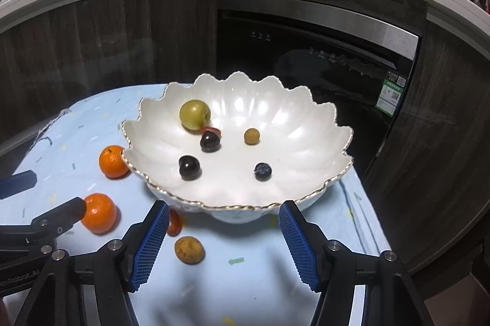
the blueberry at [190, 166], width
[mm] Just about 24mm.
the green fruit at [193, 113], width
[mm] Just about 47mm.
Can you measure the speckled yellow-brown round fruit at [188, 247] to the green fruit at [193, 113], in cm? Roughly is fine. Close to 19cm.
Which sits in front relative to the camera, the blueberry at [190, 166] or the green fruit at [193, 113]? The blueberry is the nearer one.
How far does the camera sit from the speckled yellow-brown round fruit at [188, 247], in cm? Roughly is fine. Close to 17cm.
